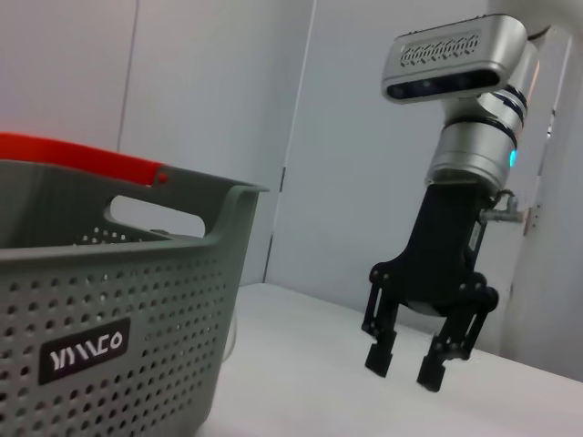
- which farther the point at <165, 358> vs the point at <541, 103>: the point at <541, 103>
- distance from the point at <541, 103> to the point at <348, 407>: 0.528 m
- extra camera distance the point at <461, 236> compared to the point at <93, 334>: 0.087 m
- additional distance the point at <530, 200> beyond the point at <496, 117>: 0.423 m
- the point at <348, 407> depth from viewpoint: 0.528 m
